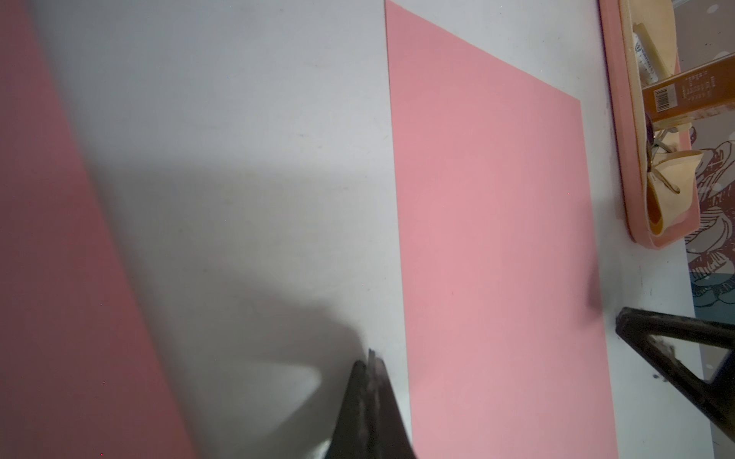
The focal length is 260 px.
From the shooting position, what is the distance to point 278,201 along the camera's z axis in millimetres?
88

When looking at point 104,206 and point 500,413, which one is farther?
point 500,413

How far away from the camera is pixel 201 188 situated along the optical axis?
77mm

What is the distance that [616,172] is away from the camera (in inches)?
10.19

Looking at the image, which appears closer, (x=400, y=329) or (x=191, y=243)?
(x=191, y=243)

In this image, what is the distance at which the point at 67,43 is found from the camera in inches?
2.53

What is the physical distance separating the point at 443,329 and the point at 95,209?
129 mm

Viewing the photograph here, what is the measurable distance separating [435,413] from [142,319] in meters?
0.117

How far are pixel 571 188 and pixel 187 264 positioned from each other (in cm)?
25.2

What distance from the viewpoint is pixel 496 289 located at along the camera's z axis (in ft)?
0.475

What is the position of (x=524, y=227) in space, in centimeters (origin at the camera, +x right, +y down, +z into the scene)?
(10.1, 0.2, 16.4)

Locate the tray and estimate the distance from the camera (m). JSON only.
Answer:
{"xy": [626, 159], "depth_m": 0.253}

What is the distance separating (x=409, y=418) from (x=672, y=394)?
1.309 ft

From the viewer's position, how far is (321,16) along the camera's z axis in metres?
0.101

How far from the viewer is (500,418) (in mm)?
139

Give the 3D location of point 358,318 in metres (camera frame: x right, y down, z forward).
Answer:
(-0.003, 0.034, 0.100)

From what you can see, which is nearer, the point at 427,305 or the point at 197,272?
the point at 197,272

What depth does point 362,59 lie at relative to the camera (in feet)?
0.360
